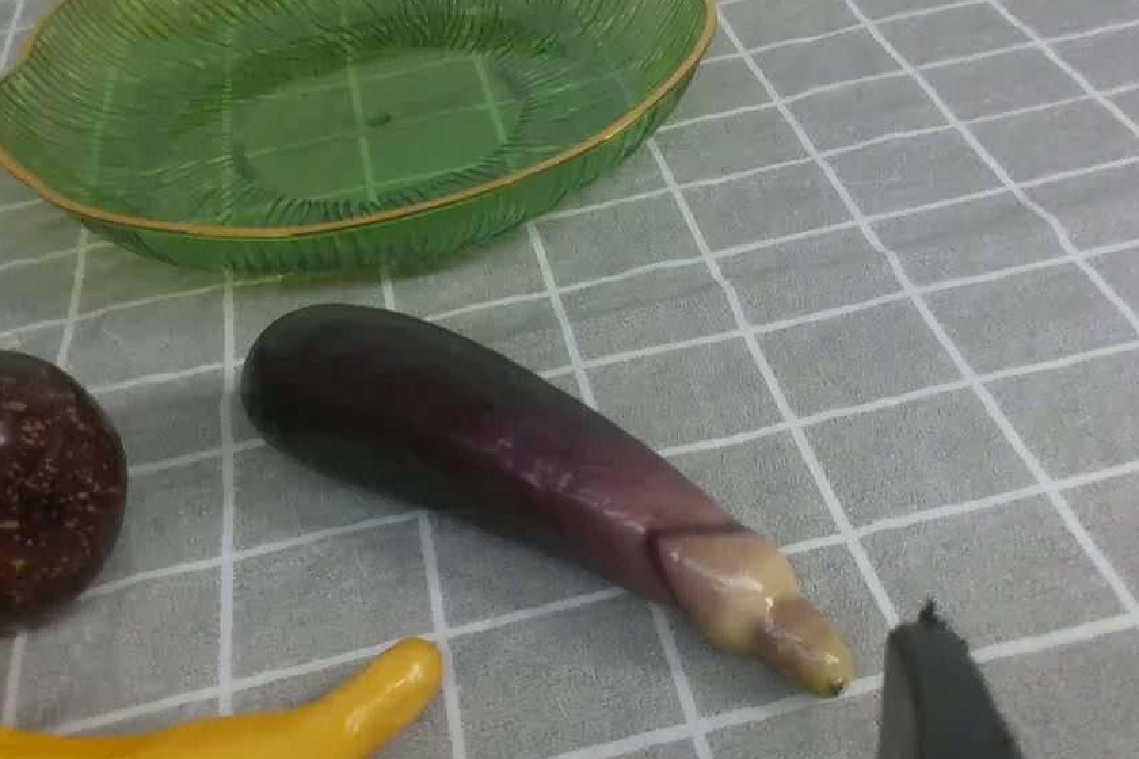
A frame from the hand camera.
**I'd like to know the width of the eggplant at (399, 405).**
Roughly 0.033 m.

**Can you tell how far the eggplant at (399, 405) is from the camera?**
The camera is 0.280 m from the eggplant at (399, 405).

